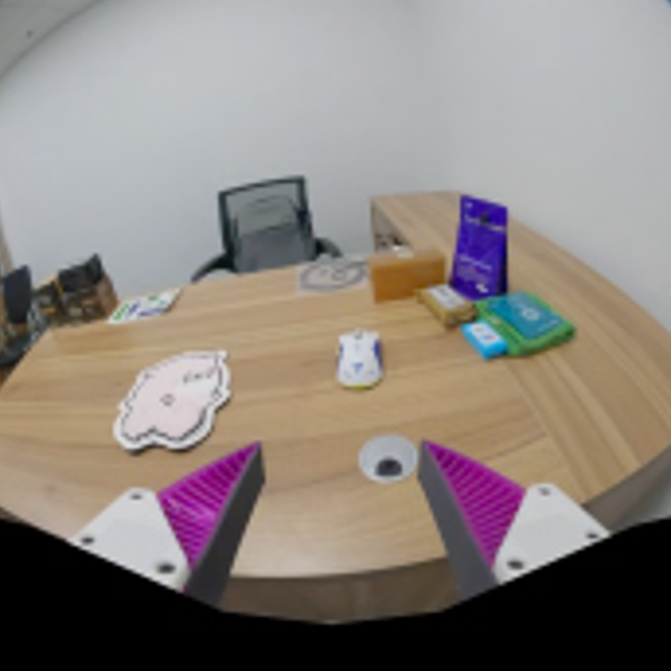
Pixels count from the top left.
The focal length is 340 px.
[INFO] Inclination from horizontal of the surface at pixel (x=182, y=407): 9 deg
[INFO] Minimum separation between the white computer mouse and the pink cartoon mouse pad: 162mm
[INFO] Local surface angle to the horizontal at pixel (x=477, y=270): 79 deg
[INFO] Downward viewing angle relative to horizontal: 34 deg
